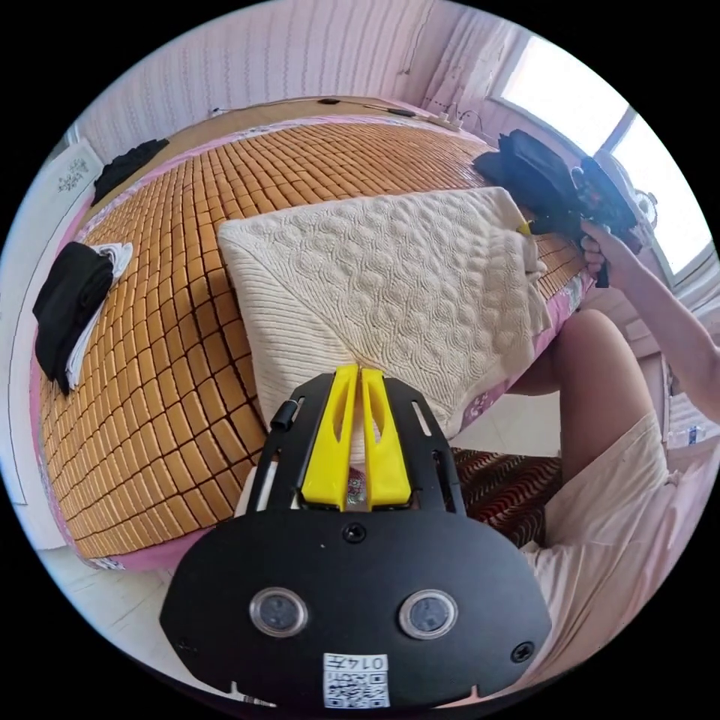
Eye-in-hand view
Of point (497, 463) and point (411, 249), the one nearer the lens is point (411, 249).
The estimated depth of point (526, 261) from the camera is 264 mm.
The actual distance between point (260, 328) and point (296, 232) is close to 103 mm.
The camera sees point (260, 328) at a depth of 159 mm.
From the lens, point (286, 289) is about 169 mm away.
